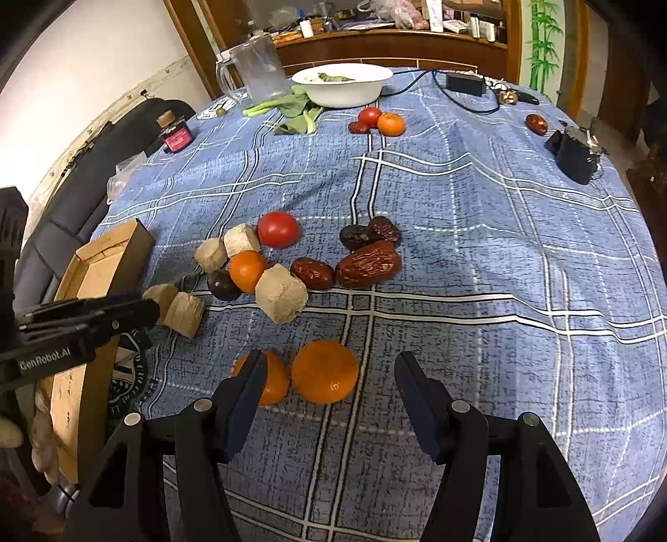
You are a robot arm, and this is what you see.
Camera-to-pixel x=432, y=246 range in centimeters? Round it. Spell it out.
Answer:
Seventeen centimetres.
depth check: pixel x=293, y=117 beyond pixel x=402, y=175? Write 1 for yes and 0 for no.
Answer:
1
What depth does the camera see pixel x=315, y=450 at in centimeters? Round it. Spell it out.
Answer:
Thirteen centimetres.
What is the distance between the camera and pixel x=241, y=102 in centimeters? Round it. Spell it out.
Answer:
Forty-five centimetres.
Depth reading at pixel x=457, y=144 in centimeters? Round it. Spell it out.
Answer:
Twenty-one centimetres.
Say how far pixel x=402, y=175 is from pixel x=235, y=476. (in centimeters) Round it. Spell it out.
Answer:
Twenty-eight centimetres.
